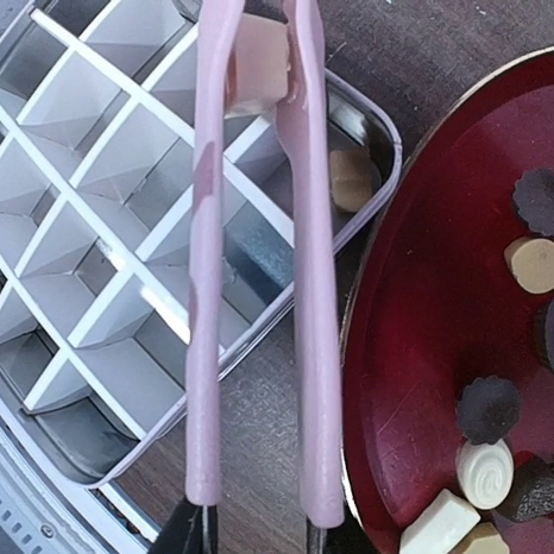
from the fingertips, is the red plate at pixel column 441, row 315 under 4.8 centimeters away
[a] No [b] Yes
a
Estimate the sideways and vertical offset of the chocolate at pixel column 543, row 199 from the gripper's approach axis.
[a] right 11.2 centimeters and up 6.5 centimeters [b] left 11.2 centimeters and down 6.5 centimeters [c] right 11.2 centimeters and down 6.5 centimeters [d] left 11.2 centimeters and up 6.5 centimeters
a
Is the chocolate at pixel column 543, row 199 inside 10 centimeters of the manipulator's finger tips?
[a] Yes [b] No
b
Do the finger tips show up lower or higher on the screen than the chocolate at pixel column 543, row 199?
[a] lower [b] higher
a
